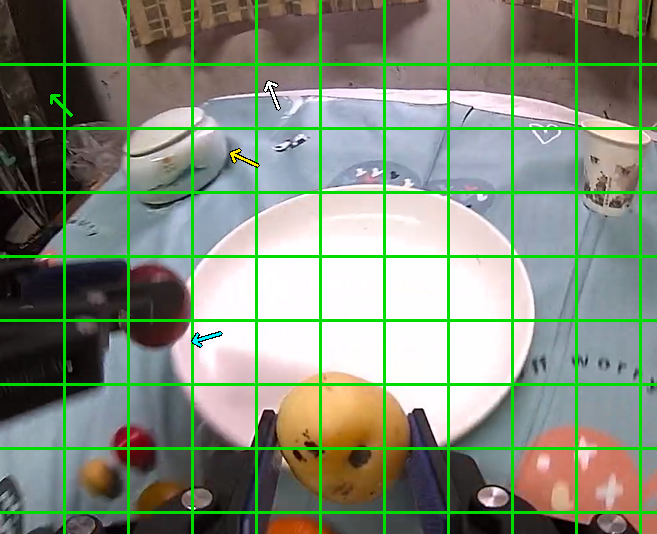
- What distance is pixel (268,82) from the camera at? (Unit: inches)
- approx. 44.2 inches
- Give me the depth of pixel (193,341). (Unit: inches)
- approx. 11.0 inches
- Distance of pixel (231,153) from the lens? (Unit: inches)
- approx. 19.8 inches
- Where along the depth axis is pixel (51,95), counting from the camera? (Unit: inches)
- approx. 45.9 inches
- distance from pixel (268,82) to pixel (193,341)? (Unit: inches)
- approx. 41.1 inches
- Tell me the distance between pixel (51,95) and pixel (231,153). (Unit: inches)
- approx. 48.9 inches
